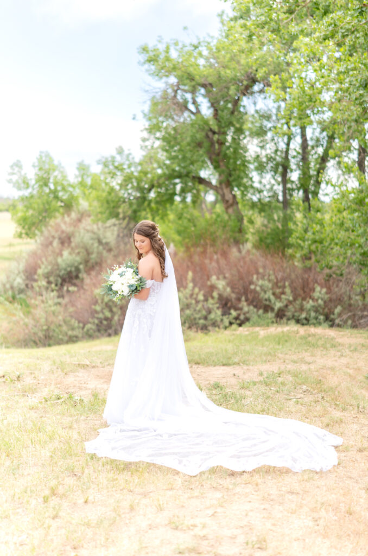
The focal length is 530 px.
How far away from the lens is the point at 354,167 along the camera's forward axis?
12.5 m

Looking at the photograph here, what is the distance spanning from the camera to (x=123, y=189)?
24094mm

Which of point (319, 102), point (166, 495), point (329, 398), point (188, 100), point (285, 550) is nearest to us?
point (285, 550)

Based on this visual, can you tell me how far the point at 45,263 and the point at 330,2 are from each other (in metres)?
14.7

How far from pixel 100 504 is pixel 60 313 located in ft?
43.8

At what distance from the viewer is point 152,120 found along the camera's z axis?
2412 cm

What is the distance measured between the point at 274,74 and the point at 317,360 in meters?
13.5

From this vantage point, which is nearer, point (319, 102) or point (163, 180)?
point (319, 102)

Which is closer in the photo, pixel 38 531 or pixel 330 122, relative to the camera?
pixel 38 531

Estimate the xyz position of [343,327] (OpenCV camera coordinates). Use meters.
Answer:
(4.34, 1.33, 14.38)

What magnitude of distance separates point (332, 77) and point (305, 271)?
6009 mm

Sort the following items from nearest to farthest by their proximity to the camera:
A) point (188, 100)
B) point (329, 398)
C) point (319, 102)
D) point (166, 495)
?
1. point (166, 495)
2. point (329, 398)
3. point (319, 102)
4. point (188, 100)

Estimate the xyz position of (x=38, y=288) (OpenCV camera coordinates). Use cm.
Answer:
(-535, 37, 1945)

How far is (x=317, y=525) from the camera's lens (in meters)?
3.96

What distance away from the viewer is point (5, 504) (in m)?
4.32

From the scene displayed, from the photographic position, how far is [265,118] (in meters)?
22.3

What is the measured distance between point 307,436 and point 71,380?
4.40 meters

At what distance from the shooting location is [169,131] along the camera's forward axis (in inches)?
932

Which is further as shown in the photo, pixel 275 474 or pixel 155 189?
pixel 155 189

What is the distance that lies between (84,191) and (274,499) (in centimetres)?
3946

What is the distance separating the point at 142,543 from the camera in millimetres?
3709

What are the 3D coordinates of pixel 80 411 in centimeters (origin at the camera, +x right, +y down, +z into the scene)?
(-132, 170, 675)

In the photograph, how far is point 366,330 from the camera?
1348cm
